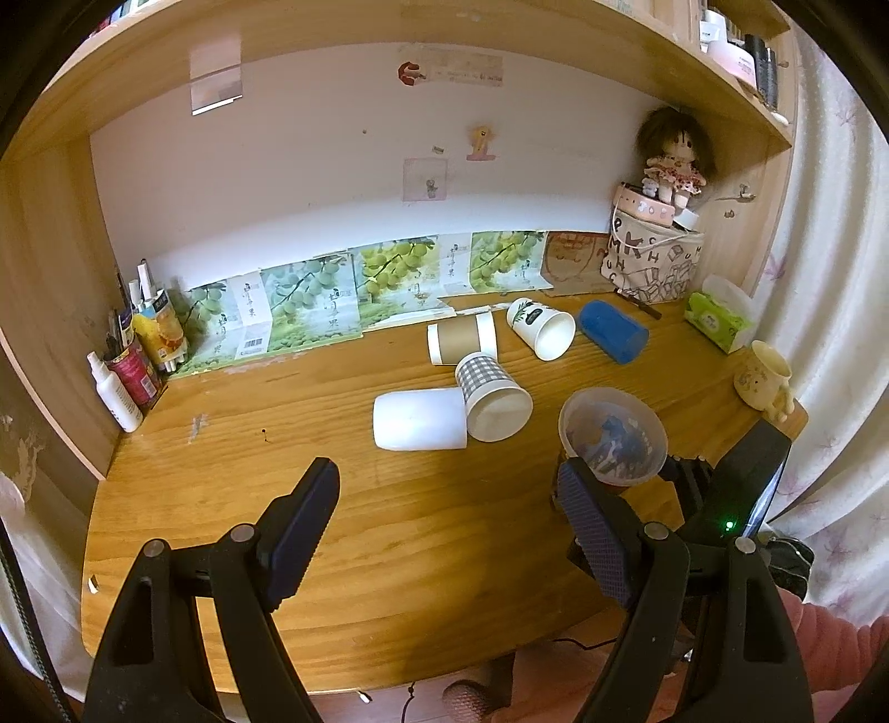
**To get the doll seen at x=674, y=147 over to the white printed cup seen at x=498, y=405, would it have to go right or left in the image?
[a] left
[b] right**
a

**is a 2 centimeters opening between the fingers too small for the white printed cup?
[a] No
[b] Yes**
b

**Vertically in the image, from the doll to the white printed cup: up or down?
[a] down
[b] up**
a

